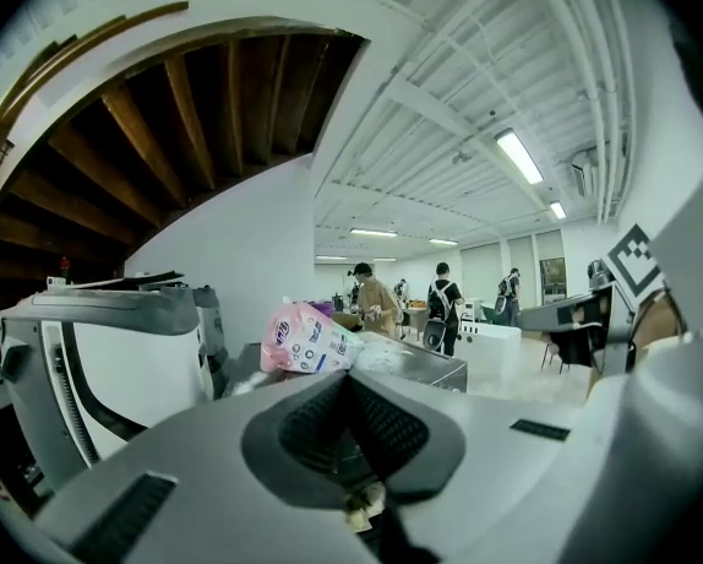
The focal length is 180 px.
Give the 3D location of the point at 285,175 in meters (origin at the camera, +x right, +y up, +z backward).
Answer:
(-0.633, 1.038, -1.586)

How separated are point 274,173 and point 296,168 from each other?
24.1 centimetres

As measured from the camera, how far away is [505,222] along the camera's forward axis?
12.164ft

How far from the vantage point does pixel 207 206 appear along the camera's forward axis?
1245 mm

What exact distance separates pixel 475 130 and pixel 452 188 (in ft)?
4.33

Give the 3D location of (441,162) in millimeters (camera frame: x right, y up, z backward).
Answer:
(1149, 1497, -1963)

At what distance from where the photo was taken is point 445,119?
3.710ft

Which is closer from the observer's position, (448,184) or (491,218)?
(448,184)

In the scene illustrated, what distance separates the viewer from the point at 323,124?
1282 mm

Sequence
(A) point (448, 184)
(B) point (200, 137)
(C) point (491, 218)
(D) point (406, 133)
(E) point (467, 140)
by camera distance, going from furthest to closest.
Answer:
(C) point (491, 218) → (A) point (448, 184) → (D) point (406, 133) → (E) point (467, 140) → (B) point (200, 137)

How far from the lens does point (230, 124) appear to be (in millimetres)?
774

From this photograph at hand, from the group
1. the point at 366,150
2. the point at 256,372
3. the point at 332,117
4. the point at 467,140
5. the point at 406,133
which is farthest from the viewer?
the point at 366,150

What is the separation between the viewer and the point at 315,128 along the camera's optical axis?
137.0 centimetres

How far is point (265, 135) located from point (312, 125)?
1.634 ft

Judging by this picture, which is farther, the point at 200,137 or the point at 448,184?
the point at 448,184

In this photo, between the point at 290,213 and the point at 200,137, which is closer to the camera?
the point at 200,137

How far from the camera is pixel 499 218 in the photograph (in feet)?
11.78

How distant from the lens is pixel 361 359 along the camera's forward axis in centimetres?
53.0

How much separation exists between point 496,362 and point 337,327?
2787mm

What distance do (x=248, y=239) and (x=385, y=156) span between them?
177.6 centimetres

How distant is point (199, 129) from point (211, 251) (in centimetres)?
92.4

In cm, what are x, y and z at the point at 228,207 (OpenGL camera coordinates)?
(-105.7, 64.0, -133.6)

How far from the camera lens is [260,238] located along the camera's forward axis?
58.78 inches
